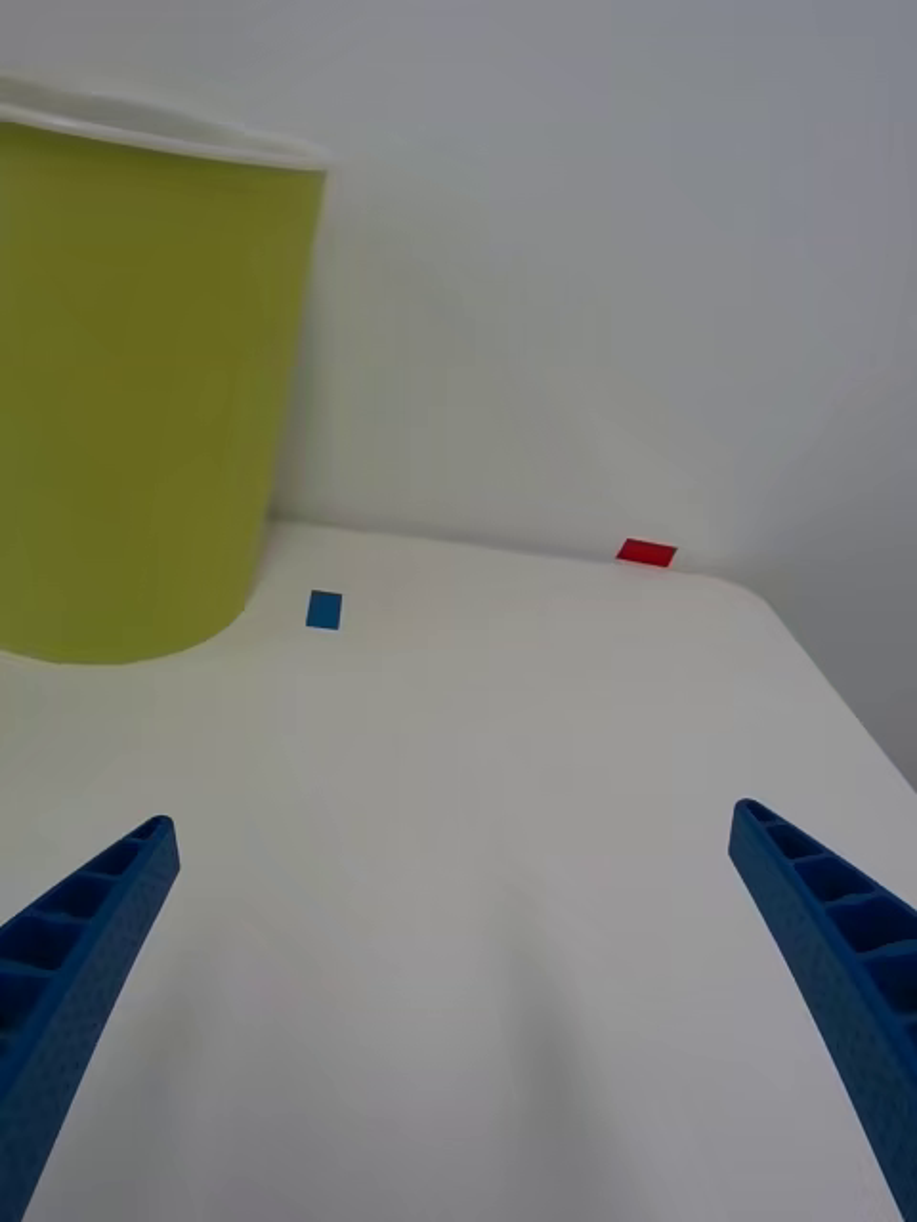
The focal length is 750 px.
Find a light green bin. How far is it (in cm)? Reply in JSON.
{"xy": [136, 380], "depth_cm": 29.2}
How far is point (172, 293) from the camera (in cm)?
27.7
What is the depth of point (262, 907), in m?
0.280
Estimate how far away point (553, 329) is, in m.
0.477
